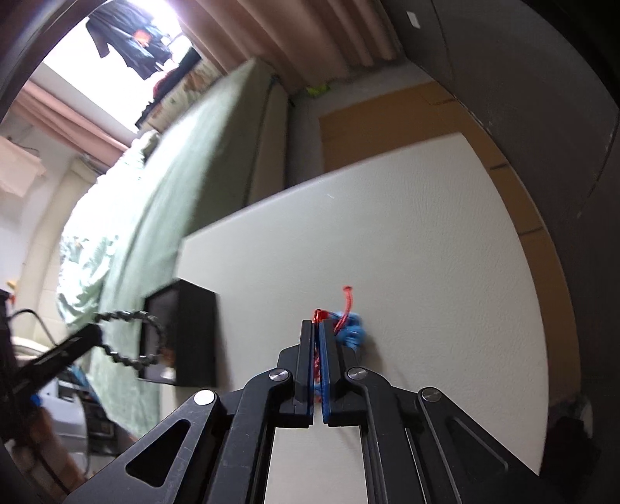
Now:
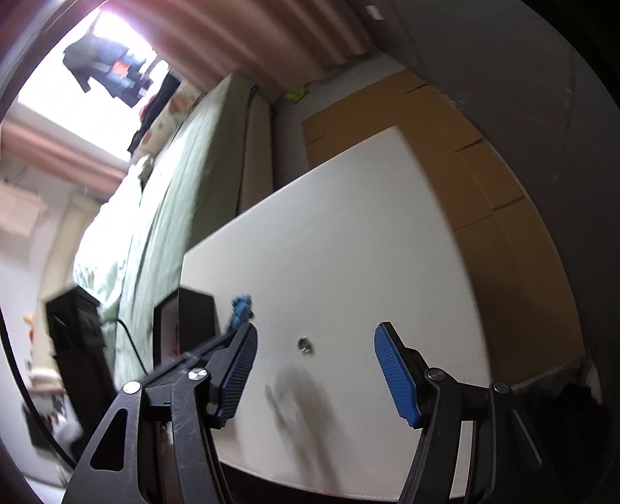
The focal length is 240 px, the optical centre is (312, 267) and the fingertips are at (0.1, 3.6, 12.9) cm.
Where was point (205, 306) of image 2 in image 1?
[206, 304]
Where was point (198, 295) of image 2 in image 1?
[200, 293]
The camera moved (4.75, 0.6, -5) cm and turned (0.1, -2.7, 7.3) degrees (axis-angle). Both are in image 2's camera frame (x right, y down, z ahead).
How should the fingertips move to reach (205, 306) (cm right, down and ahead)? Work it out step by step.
In image 1: (206, 304)
Lens distortion: too large to triangulate
Estimated depth ~ 31.0 cm
Right of the camera ~ -15.0 cm
Down from the camera ~ 5.5 cm
Offset = (right, down, depth) - fingertips = (-15.0, 5.5, 31.0) - (0.1, 3.6, 12.9) = (-15.1, 1.9, 18.1) cm
Between the fingers? no
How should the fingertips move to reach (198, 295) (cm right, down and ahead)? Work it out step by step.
In image 1: (200, 293)
Lens distortion: too large to triangulate
Estimated depth ~ 30.7 cm
Right of the camera ~ -15.9 cm
Down from the camera ~ 3.9 cm
Offset = (right, down, depth) - fingertips = (-15.9, 3.9, 30.7) - (0.1, 3.6, 12.9) = (-16.0, 0.3, 17.8) cm
Between the fingers? no
